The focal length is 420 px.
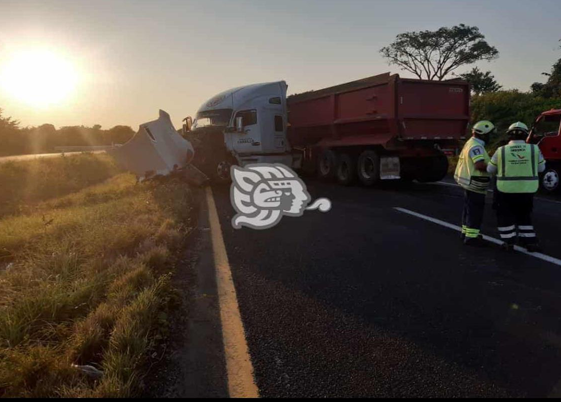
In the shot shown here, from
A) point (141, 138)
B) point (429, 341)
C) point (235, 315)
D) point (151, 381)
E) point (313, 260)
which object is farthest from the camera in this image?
point (141, 138)

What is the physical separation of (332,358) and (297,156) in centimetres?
1197

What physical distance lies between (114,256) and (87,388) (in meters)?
2.87

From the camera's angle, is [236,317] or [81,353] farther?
[236,317]

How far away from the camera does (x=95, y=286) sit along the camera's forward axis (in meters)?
3.93

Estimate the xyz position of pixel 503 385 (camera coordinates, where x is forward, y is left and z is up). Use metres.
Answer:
(2.45, -1.31, -1.09)

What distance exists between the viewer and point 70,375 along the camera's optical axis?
2456 mm

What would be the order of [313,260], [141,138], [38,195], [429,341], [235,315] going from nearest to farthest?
[429,341], [235,315], [313,260], [141,138], [38,195]

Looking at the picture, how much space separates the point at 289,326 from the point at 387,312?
2.81 feet

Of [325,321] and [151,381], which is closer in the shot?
[151,381]

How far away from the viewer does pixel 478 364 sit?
8.81 ft

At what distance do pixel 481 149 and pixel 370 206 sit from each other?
332 cm

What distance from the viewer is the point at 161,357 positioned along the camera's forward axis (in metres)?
2.80

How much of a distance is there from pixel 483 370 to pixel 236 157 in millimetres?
10962

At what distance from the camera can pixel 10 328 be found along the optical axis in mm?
3028

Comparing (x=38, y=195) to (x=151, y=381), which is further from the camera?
(x=38, y=195)

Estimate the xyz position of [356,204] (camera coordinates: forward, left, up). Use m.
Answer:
(9.04, -1.64, -0.08)

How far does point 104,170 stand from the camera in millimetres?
25104

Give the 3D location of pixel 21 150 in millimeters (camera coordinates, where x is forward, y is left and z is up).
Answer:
(50078, 31117, 6110)

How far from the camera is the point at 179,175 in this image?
1255cm

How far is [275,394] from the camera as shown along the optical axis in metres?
2.41

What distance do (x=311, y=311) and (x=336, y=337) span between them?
50cm

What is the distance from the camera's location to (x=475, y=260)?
16.1 feet
